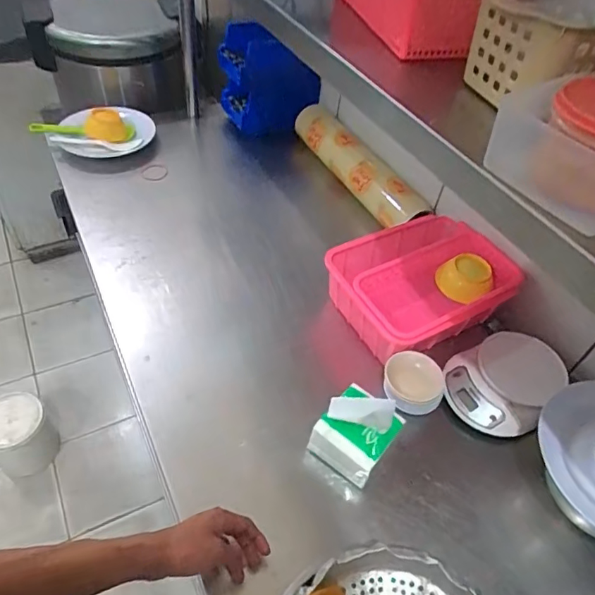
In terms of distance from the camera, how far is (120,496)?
5.020 ft

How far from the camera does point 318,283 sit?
95.0 centimetres

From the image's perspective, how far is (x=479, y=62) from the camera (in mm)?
562

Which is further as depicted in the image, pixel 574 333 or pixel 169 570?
pixel 574 333

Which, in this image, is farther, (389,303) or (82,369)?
(82,369)

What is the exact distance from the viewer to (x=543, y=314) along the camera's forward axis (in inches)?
32.44

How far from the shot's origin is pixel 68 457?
1563mm

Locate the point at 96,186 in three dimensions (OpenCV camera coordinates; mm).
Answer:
(-453, -250, 1123)

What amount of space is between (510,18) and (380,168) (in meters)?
0.53

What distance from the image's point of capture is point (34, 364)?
5.945ft

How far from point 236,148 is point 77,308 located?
1111 millimetres

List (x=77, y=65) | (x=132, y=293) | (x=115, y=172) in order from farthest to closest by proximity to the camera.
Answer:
(x=77, y=65) > (x=115, y=172) > (x=132, y=293)

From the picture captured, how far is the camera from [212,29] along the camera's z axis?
1350mm

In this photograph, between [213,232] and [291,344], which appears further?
[213,232]

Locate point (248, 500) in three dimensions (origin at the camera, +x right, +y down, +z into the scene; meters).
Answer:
(-0.067, 0.279, 0.685)

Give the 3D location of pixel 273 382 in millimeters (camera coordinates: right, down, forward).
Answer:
(-38, 136, 799)

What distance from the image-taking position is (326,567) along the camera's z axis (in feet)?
1.78

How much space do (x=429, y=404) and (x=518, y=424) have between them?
134 mm

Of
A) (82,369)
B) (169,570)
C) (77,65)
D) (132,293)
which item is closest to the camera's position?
(169,570)

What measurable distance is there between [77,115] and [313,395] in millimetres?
942

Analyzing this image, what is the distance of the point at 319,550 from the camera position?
0.65m

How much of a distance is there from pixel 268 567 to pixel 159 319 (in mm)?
438

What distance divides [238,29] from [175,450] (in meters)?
0.91
